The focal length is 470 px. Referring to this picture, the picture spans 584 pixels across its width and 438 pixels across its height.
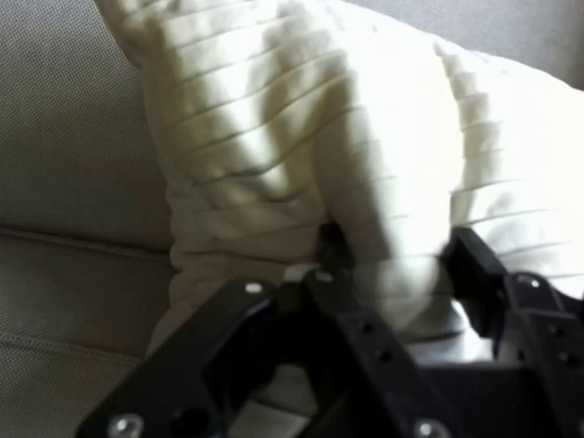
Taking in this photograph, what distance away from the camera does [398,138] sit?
0.144 metres

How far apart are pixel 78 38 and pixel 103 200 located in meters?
0.089

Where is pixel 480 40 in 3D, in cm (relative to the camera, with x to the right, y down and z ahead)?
(13.3, -12.6, 32.8)

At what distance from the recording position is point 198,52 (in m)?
0.145

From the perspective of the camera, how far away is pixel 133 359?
23.9 centimetres

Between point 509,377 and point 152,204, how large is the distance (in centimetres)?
23.1

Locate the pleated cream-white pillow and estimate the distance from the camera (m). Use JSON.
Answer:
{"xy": [390, 144], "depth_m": 0.142}

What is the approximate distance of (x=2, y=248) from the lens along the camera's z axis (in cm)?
27.1

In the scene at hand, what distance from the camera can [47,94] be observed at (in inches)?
10.02

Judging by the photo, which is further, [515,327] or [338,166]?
[338,166]

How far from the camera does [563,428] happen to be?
7.0 cm

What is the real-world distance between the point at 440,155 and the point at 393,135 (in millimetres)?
20

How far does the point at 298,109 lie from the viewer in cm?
14.7

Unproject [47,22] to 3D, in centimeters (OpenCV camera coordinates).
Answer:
(-12.6, -10.1, 24.6)

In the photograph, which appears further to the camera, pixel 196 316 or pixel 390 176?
pixel 390 176

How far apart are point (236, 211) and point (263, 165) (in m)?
0.019

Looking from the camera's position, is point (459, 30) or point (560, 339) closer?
point (560, 339)

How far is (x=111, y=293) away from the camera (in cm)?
26.8
